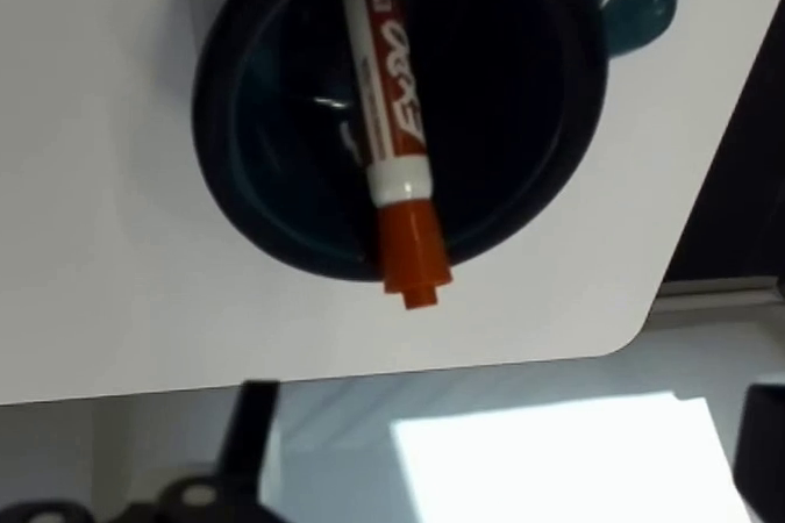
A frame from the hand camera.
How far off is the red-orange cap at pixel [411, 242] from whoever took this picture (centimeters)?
Approximately 21.7 centimeters.
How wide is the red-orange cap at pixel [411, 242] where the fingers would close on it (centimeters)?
Probably around 1.7 centimeters.
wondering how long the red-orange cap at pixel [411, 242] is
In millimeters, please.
I'd say 27 millimeters.
